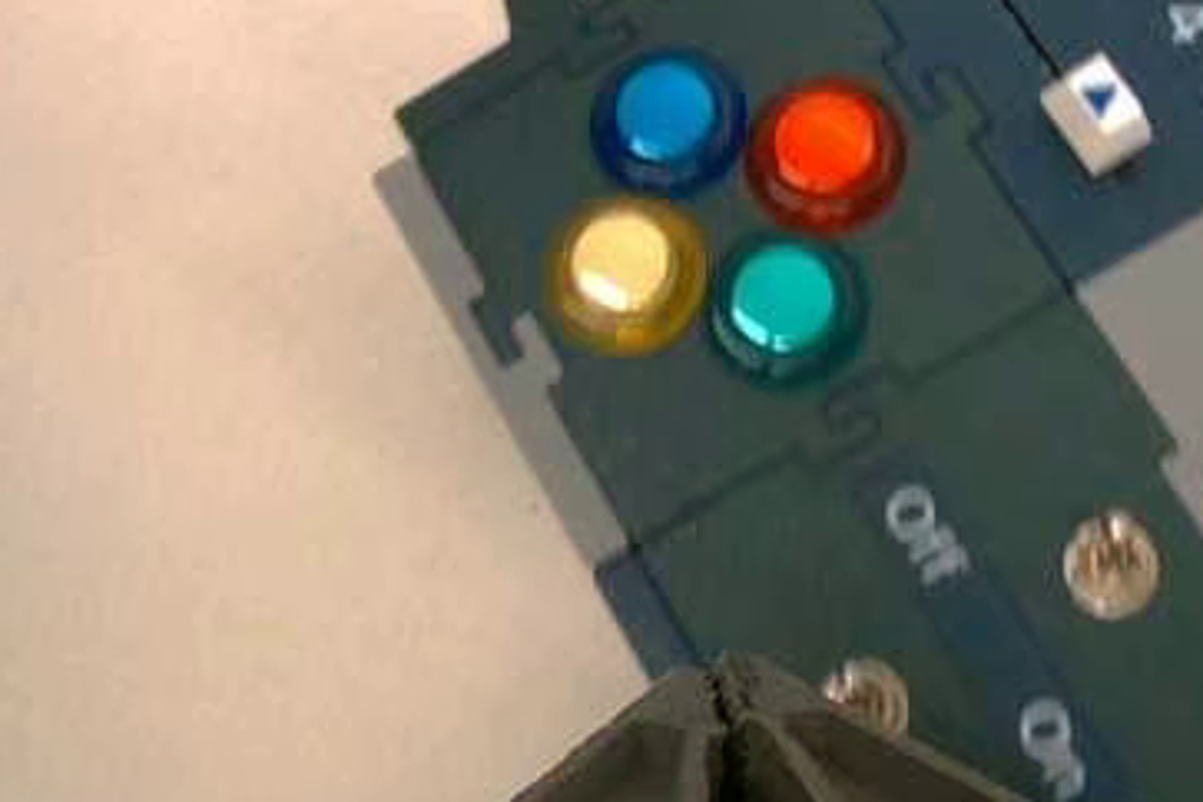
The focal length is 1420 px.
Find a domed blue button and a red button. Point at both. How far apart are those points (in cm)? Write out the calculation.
Domed blue button: at (667, 107), depth ~ 28.6 cm
Red button: at (833, 147), depth ~ 27.9 cm
Offset across the image ~ 3.4 cm
Depth offset = 28.6 - 27.9 = 0.7 cm
Total distance = sqrt(offset across the image**2 + depth offset**2) = sqrt(3.4**2 + 0.7**2) = 3.5 cm
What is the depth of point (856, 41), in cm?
29.2
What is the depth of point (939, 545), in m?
0.27
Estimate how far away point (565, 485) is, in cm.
28.4
